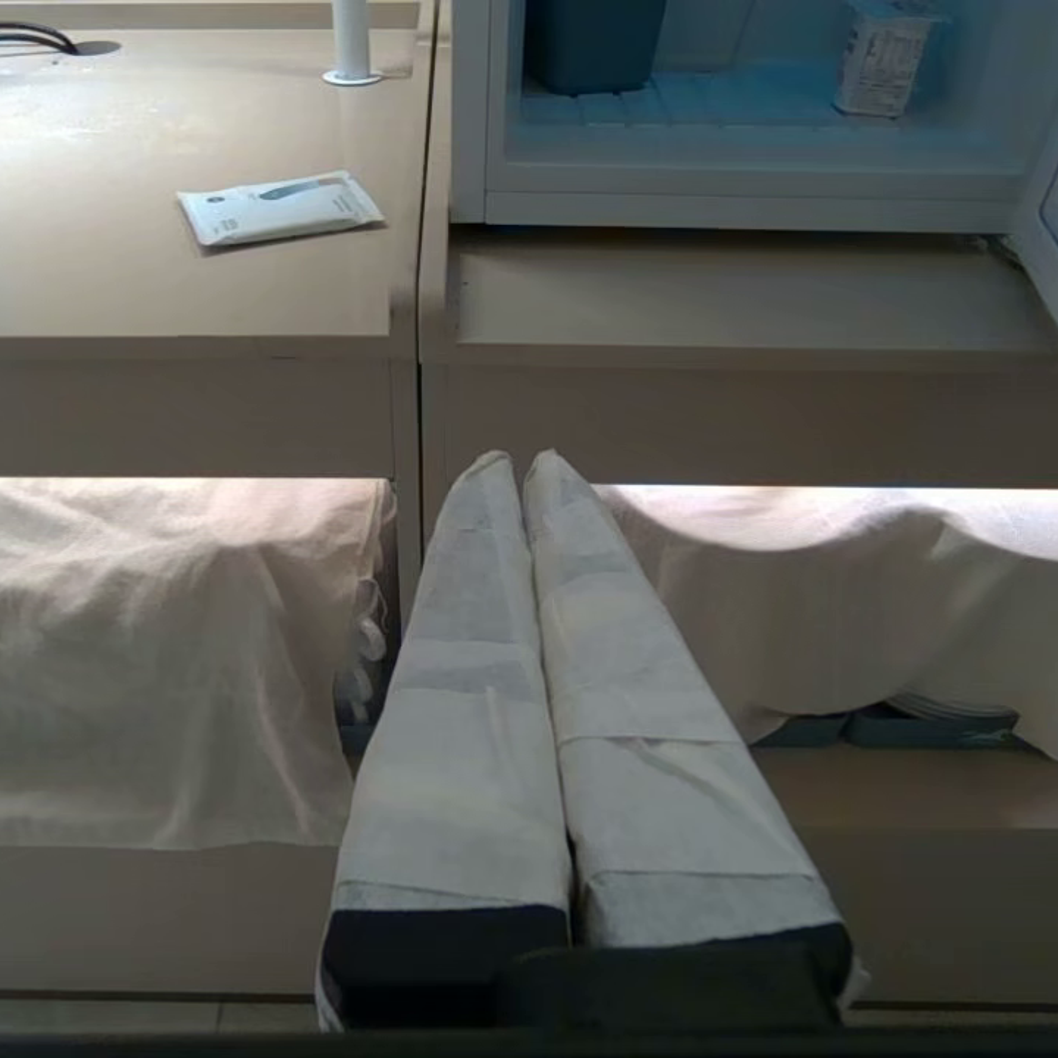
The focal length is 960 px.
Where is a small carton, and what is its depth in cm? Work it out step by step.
Pixel: (882, 60)
Edge pixels: (844, 53), (919, 66)
Size in pixels = √((919 − 844)² + (66 − 53)²) = 76 px
True size ≈ 4.7 cm
Depth = focal length × true size ÷ size in pixels = 960 × 4.7 ÷ 76 = 59.4 cm
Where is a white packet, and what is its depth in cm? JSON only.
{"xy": [278, 207], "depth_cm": 63.6}
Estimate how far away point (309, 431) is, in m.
0.567
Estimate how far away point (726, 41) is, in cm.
71.7
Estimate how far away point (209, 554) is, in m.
0.806
